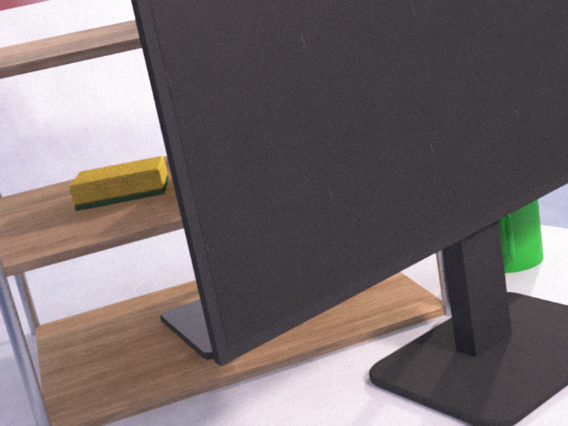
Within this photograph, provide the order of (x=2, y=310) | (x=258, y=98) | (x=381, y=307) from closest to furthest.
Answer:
(x=258, y=98), (x=2, y=310), (x=381, y=307)

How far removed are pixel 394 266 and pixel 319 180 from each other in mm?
115

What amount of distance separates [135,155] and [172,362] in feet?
2.012

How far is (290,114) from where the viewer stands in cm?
63.8

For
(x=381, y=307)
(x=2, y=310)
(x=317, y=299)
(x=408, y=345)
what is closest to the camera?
(x=317, y=299)

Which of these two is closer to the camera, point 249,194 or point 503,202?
point 249,194

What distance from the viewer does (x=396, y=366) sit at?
2.754 ft

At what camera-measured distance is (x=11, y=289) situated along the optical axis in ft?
4.251

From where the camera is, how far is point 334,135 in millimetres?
667

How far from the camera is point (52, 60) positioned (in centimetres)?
76.0

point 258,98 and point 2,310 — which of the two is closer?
point 258,98

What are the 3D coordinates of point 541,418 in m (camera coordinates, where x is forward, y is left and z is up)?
(0.731, -0.217, -0.173)

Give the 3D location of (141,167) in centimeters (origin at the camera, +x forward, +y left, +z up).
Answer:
(94.5, 15.5, 5.0)

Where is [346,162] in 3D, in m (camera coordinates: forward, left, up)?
(0.678, -0.049, 0.039)

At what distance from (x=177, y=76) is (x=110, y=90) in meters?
0.894

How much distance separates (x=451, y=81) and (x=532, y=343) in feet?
0.895

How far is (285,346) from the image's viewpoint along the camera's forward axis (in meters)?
0.927

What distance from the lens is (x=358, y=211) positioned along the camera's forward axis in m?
0.693

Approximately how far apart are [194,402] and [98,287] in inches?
16.44

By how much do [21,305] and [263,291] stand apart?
2.239 ft

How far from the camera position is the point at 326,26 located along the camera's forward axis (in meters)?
0.648

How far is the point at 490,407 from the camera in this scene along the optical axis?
74.2cm
